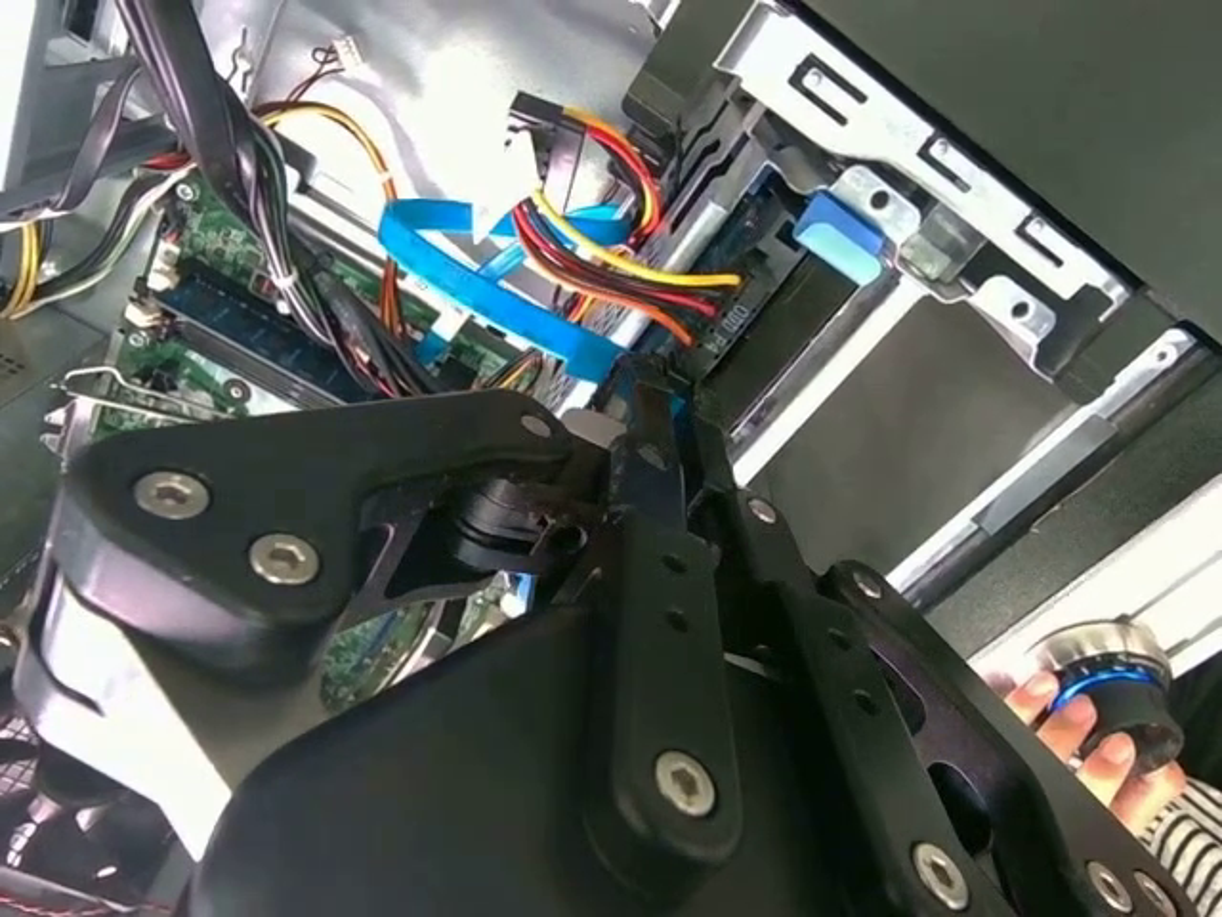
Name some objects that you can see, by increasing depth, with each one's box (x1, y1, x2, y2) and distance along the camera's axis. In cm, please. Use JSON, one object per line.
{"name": "multicolored wire bundle", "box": [512, 109, 741, 346], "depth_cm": 15.2}
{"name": "black cable bundle", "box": [116, 0, 437, 397], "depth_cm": 20.3}
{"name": "black cable bundle", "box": [50, 65, 139, 212], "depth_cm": 20.8}
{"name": "white cable connector", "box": [332, 34, 367, 75], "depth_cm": 26.4}
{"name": "multicolored wire bundle", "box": [0, 222, 42, 319], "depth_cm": 27.1}
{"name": "green circuit board", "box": [94, 331, 267, 439], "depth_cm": 32.0}

